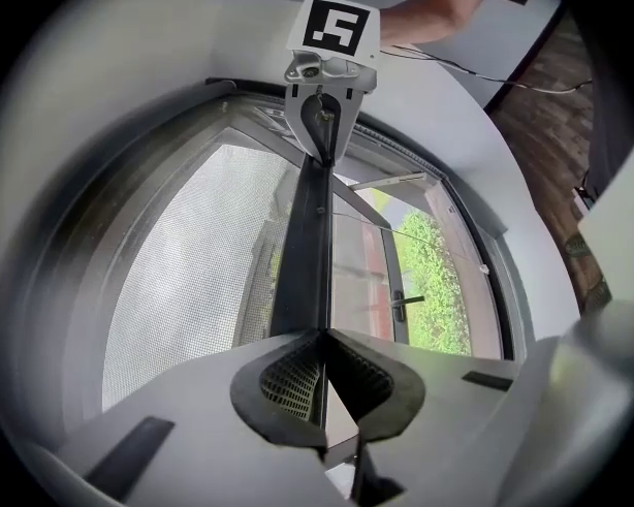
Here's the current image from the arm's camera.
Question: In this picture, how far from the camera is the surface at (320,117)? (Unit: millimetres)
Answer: 171 mm

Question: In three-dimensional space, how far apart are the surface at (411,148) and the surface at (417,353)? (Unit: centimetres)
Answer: 62.1 cm

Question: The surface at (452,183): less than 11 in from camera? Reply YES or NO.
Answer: NO

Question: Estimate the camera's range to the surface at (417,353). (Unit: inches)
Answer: 2.3 in

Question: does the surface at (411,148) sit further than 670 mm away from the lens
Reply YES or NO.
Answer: NO

